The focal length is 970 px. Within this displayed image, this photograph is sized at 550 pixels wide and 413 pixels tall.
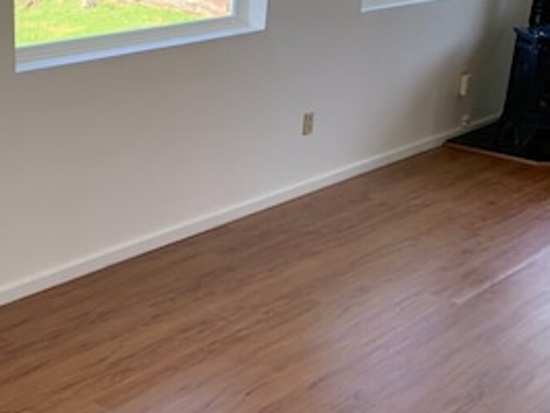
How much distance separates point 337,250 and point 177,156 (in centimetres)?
79

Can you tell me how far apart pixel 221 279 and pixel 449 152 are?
2350 mm

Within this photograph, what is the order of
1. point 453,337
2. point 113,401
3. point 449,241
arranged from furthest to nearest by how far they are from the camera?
point 449,241 > point 453,337 > point 113,401

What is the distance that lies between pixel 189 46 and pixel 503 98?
3076 millimetres

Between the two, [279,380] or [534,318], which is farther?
[534,318]

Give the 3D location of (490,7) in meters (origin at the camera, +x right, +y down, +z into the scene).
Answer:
(1.22, -1.14, 5.93)

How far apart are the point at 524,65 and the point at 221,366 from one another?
317 cm

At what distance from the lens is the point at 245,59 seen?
4.21 m

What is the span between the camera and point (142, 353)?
3169mm

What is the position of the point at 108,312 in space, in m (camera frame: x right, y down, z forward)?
(-0.59, 0.38, 3.44)

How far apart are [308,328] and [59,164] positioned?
1.07 metres

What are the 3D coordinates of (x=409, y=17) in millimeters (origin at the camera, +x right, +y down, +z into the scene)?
(679, -970, 5235)

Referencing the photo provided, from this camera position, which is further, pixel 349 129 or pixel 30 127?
pixel 349 129

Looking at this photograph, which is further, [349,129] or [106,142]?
[349,129]

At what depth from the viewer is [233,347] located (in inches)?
129

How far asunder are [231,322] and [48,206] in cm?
79

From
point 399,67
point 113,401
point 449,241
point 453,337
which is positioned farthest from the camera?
point 399,67

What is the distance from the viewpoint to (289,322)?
3.49 m

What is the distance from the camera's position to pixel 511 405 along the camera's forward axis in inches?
121

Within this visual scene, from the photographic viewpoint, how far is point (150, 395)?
9.58 ft

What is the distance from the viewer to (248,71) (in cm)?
424

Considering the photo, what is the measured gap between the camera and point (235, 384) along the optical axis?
9.94ft

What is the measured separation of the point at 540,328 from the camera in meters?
3.61
